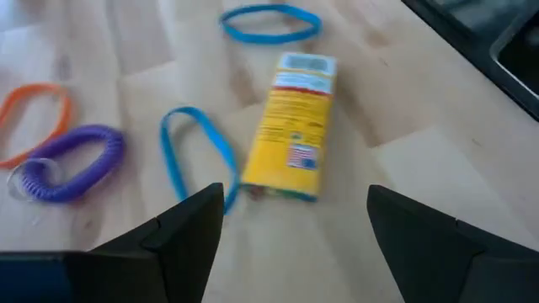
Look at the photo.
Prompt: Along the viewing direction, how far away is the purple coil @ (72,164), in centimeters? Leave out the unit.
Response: 15.8

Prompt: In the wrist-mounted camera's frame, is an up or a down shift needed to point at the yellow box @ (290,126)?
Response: up

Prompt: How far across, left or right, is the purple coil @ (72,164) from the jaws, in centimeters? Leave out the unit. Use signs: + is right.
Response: -12.6

